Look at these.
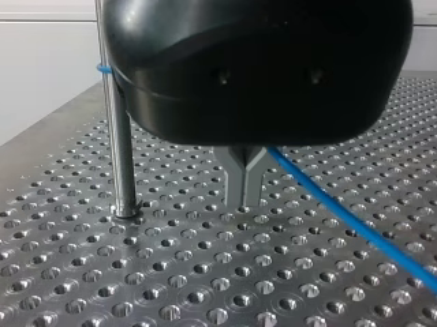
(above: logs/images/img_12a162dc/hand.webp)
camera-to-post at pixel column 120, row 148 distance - 0.226m
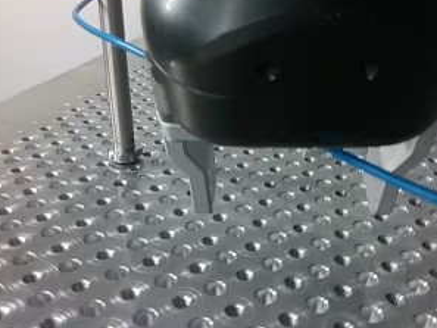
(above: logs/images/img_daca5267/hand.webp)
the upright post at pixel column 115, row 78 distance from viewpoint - 0.252m
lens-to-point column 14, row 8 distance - 1.271m
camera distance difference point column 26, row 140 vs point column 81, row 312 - 0.141m
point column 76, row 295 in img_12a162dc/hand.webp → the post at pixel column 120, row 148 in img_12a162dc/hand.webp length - 0.081m
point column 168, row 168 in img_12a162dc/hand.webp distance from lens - 0.307m
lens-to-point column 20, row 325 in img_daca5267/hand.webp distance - 0.158m
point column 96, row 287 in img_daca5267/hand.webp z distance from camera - 0.175m
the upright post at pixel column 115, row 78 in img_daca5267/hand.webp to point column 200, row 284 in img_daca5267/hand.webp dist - 0.131m
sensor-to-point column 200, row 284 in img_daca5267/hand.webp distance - 0.176m
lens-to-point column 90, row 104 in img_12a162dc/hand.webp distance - 0.466m
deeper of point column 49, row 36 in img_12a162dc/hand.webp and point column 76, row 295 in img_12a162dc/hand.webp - point column 49, row 36 in img_12a162dc/hand.webp
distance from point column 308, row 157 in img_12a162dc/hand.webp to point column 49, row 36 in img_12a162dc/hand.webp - 1.011m
